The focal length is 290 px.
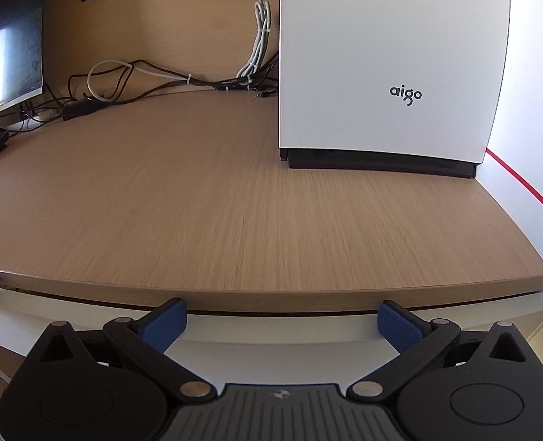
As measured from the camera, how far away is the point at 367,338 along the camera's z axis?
13.7 cm

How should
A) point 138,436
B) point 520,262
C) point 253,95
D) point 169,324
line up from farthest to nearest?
1. point 253,95
2. point 520,262
3. point 169,324
4. point 138,436

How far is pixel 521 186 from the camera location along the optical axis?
0.18m

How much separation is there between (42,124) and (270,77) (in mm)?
608

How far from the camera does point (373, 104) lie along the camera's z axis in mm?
217

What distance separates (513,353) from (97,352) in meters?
0.13

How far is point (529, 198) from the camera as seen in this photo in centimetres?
16.8

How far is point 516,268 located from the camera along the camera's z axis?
0.15 meters

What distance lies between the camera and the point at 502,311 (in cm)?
13.9

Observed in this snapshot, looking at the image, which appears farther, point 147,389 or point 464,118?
point 464,118

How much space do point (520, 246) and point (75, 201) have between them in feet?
1.25

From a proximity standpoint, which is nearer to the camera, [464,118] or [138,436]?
[138,436]

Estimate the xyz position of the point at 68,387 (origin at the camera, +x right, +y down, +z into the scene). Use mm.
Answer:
(-46, 37, 45)

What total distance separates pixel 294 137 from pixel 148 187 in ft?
0.43

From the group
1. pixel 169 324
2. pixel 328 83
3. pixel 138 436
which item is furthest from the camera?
pixel 328 83

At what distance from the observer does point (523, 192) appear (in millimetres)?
175

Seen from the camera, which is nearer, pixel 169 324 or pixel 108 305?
pixel 169 324

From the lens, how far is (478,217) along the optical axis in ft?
0.63

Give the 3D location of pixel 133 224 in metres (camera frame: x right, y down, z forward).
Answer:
(-0.099, 0.002, 0.192)

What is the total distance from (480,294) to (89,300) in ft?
0.81

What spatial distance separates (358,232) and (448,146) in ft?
0.47

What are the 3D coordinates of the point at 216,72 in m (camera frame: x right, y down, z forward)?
(-0.135, -0.363, 0.642)

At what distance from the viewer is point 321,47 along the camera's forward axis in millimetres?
193
